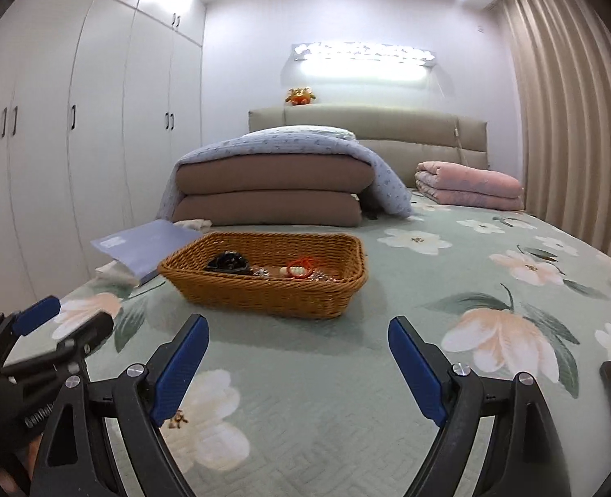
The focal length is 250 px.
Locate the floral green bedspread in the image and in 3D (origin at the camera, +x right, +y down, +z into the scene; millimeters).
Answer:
(322, 386), at (16, 128, 210)

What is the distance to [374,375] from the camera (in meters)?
0.217

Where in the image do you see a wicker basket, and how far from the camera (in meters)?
[268, 293], 0.296 meters

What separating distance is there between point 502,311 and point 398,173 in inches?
60.80

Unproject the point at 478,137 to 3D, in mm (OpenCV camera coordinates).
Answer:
(1364, -867, 1497)

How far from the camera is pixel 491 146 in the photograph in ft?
5.249

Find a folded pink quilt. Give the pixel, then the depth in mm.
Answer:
(469, 185), 1105 mm

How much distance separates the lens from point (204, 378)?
0.703ft

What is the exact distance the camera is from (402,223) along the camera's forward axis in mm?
782

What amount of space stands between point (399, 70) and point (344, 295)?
2.111m

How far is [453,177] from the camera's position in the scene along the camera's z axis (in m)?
1.115

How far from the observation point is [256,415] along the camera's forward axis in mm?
178

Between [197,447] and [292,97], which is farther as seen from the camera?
[292,97]

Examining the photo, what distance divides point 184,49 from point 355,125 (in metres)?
1.557

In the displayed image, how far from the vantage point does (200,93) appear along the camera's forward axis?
1806mm

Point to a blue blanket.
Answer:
[280, 144]

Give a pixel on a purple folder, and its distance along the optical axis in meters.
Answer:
(145,245), 0.479 meters

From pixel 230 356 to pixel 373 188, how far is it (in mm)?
672

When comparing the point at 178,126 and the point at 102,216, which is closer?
the point at 102,216

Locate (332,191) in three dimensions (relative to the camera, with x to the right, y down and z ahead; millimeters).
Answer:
(83, -174, 753)

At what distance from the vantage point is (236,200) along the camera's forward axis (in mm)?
745

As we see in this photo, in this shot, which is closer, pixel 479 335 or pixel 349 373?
pixel 349 373

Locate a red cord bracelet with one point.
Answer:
(301,270)
